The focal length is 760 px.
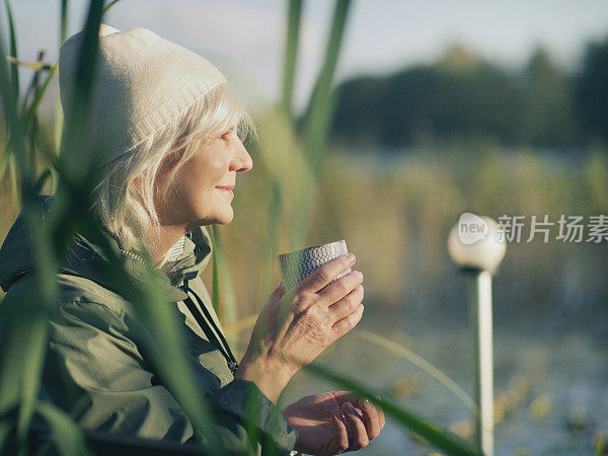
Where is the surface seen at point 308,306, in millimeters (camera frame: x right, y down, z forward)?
(6, 107, 1036)

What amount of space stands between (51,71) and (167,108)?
182 mm

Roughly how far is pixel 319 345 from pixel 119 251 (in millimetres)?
327

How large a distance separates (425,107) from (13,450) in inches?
1275

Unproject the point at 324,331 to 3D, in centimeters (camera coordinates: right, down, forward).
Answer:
(3, 14, 104)

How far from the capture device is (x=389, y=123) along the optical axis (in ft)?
108

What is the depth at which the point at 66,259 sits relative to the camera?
106 cm

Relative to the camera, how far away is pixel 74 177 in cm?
53

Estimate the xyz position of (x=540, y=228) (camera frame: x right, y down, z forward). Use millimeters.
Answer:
(2327, 5, 7554)

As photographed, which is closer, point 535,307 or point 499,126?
point 535,307

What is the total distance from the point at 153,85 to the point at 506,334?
20.2ft

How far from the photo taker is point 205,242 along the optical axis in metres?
1.46

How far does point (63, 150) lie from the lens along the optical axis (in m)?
0.53

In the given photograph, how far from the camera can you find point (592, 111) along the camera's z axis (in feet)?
91.3

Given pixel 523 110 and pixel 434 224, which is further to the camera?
pixel 523 110

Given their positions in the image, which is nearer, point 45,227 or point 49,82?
point 45,227

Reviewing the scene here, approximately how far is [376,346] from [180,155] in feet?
19.7

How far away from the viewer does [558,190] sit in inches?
309

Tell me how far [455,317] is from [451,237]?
523cm

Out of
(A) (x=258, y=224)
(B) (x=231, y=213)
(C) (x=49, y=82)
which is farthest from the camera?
(A) (x=258, y=224)

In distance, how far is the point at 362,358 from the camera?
6.53 m

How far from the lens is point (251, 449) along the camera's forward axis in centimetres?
63

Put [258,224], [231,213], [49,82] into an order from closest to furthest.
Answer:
[49,82] → [231,213] → [258,224]
